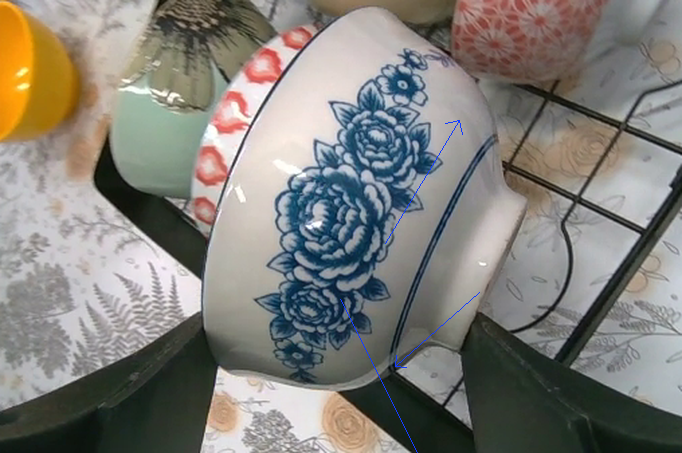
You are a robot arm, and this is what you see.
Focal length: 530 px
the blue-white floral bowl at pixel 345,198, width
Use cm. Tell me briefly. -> The width of the blue-white floral bowl at pixel 345,198 is 6.7 cm.
